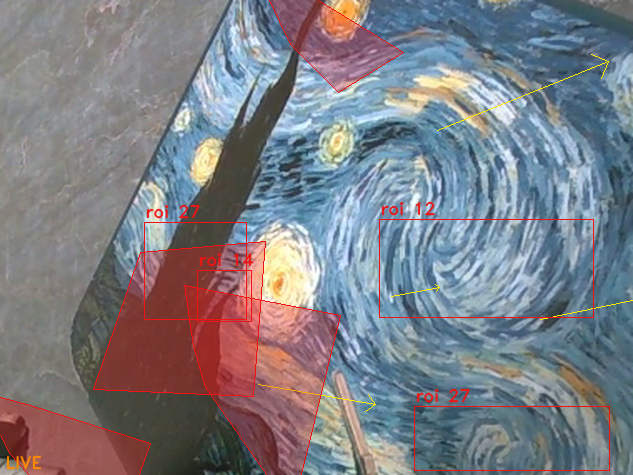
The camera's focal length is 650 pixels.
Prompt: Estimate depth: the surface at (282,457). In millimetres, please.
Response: 121 mm

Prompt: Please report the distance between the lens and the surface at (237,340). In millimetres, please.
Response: 135 mm

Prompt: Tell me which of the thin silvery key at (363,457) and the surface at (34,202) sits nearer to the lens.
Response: The thin silvery key at (363,457)

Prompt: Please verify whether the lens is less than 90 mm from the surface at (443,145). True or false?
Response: False

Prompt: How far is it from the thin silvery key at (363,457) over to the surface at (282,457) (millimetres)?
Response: 21 mm

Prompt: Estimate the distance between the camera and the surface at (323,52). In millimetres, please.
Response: 134 mm

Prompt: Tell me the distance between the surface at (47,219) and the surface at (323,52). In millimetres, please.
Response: 291 mm

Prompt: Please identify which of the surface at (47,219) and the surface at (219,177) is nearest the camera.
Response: The surface at (219,177)

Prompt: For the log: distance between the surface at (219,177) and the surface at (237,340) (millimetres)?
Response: 38 mm

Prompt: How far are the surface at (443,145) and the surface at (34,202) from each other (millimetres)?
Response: 341 mm

